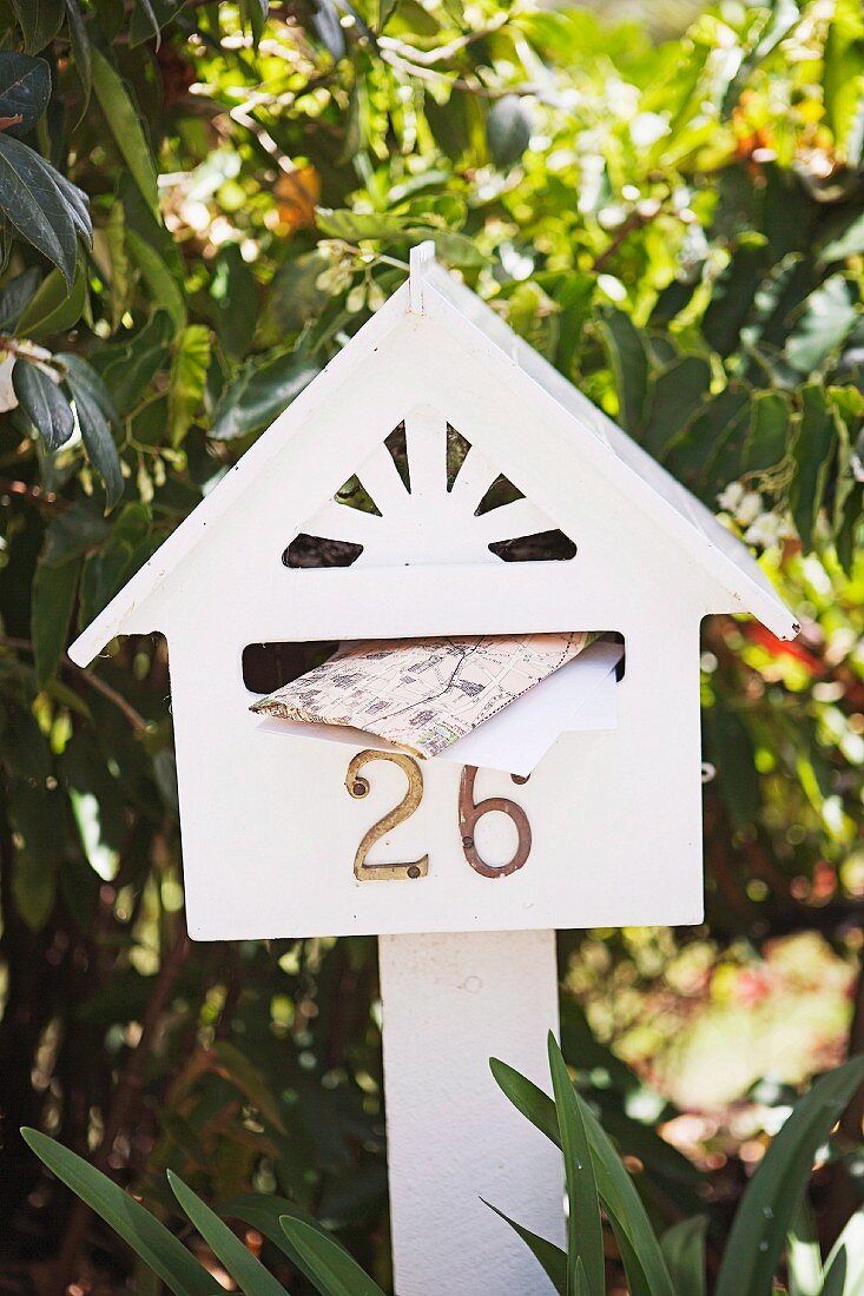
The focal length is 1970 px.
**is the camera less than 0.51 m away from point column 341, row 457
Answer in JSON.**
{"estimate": false}

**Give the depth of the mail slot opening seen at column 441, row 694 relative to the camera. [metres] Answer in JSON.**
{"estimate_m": 1.123}

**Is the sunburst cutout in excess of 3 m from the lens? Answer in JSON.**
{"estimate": false}

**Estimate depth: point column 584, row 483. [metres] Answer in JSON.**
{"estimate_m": 1.174}

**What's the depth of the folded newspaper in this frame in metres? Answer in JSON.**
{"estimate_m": 1.131}

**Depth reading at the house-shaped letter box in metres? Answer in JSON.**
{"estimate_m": 1.193}

